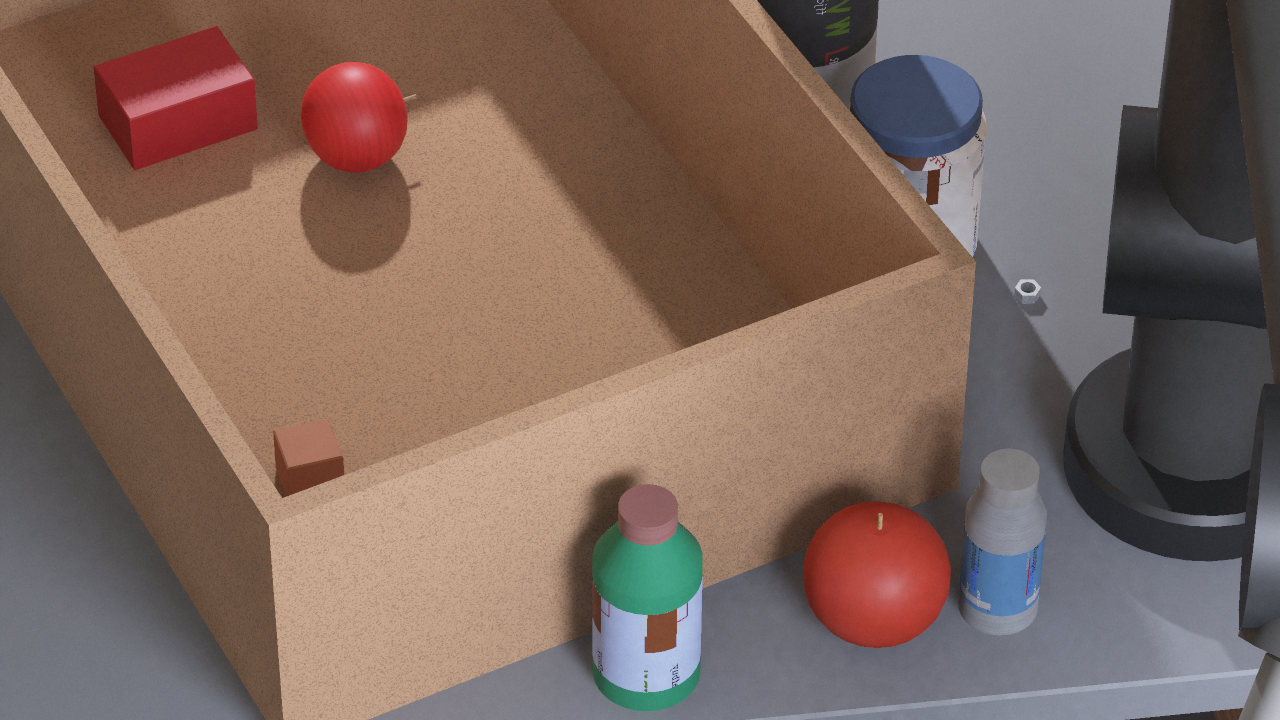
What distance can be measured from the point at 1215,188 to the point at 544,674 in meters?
0.431

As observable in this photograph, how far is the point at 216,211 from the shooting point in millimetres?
2643

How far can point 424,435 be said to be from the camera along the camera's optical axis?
8.261 feet

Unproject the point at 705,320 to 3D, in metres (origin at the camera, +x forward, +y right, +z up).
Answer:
(2.583, 0.037, 0.022)

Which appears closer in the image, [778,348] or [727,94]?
[778,348]

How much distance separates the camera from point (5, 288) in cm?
258.5

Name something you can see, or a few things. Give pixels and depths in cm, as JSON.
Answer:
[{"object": "block", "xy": [307, 456], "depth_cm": 246.4}, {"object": "bottle", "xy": [1003, 545], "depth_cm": 237.3}]

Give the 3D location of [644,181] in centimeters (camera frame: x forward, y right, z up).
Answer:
(266.3, 0.3, 10.3)

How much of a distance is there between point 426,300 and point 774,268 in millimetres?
196

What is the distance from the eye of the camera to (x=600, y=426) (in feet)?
7.597

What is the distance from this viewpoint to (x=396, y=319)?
2.582 m

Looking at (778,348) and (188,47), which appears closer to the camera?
(778,348)

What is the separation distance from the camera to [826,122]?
96.72 inches

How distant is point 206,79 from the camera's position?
2.663 m

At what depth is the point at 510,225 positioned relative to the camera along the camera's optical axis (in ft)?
8.650

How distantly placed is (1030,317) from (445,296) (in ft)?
1.078

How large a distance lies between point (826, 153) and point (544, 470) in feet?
0.887

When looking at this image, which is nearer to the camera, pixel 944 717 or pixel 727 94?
pixel 944 717
